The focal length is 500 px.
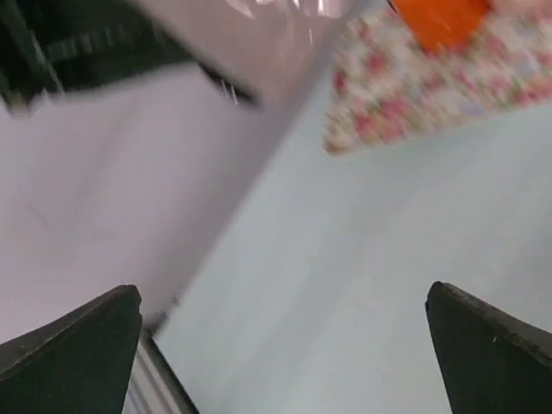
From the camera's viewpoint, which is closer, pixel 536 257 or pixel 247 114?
pixel 536 257

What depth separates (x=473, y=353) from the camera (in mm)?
111

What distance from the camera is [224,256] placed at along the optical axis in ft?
2.308

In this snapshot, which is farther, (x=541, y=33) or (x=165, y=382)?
(x=165, y=382)

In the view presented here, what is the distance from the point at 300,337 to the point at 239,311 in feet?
0.370

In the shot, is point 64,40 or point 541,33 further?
point 541,33

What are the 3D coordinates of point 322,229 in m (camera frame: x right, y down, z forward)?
(0.056, 0.028, 0.600)

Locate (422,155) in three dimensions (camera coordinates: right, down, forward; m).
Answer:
(0.160, -0.056, 0.547)

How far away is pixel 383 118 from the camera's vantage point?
60.6cm

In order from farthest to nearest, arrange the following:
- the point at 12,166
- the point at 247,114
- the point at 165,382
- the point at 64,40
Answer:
the point at 247,114 > the point at 165,382 > the point at 12,166 > the point at 64,40

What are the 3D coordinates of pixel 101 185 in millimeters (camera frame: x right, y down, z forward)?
(-235, -28, 680)

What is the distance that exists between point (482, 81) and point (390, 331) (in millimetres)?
281

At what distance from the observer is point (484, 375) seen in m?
0.105

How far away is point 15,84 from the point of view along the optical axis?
0.231 metres

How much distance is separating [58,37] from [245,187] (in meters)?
0.580

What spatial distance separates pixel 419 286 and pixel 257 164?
15.38 inches

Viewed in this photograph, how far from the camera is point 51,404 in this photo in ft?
0.307

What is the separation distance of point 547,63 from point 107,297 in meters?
0.504

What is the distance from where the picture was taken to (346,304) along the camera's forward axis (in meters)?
0.533

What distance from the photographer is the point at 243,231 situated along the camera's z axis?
0.696m

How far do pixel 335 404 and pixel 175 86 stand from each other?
45.4 centimetres

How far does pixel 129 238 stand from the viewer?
2.398ft

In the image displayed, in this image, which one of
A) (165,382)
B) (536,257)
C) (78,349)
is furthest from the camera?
(165,382)
